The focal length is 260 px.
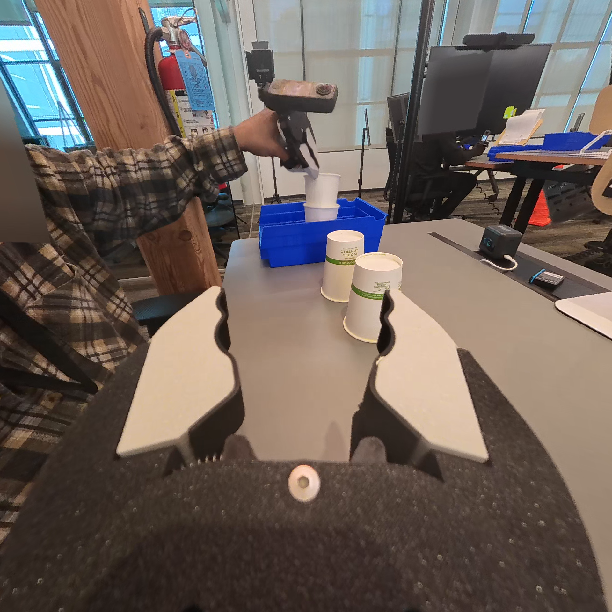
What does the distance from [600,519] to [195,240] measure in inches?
35.50

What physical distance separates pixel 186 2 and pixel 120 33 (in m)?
4.702

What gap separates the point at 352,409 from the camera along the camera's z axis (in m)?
0.288

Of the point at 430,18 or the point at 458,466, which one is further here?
the point at 430,18

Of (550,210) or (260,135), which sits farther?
(550,210)

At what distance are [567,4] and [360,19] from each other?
11.068 ft

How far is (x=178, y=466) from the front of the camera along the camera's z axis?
60 millimetres

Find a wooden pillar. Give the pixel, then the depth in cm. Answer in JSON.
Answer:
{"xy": [109, 99], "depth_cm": 59.7}

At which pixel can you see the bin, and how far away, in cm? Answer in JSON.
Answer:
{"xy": [298, 246], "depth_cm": 58.2}

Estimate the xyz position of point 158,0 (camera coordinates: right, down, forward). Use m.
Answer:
(-1.968, -4.074, 3.428)

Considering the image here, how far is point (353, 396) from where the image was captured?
0.303 meters

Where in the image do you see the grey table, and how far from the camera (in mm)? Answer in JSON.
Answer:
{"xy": [291, 381], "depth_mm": 326}

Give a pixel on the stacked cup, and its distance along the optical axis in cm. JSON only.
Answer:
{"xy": [320, 212], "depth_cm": 60.0}

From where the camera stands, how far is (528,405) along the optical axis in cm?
28.0

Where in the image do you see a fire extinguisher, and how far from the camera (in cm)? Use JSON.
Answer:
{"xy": [172, 73], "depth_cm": 61.4}

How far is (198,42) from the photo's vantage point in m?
3.662

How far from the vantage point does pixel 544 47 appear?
3305mm

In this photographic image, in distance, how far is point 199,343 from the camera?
0.087m

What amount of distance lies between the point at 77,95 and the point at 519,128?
323.4 centimetres

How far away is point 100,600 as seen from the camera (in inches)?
1.43

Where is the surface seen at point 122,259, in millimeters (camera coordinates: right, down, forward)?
(-1920, -486, 2693)

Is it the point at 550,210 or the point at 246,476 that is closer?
the point at 246,476
